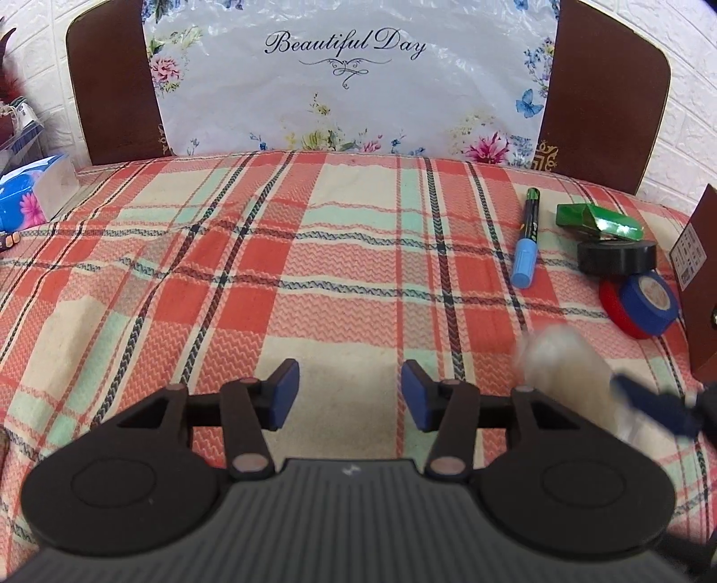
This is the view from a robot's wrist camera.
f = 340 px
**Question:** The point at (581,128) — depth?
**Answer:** 0.293 metres.

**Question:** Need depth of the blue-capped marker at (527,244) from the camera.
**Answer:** 0.214 metres.

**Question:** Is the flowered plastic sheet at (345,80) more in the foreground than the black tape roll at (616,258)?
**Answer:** No.

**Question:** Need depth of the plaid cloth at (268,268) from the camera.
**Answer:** 0.210 metres.

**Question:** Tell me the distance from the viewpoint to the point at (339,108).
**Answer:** 0.315 metres.

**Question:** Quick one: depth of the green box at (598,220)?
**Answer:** 0.189 metres.

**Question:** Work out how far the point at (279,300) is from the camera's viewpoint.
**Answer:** 0.194 metres.

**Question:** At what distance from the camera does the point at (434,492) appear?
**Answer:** 0.053 metres.

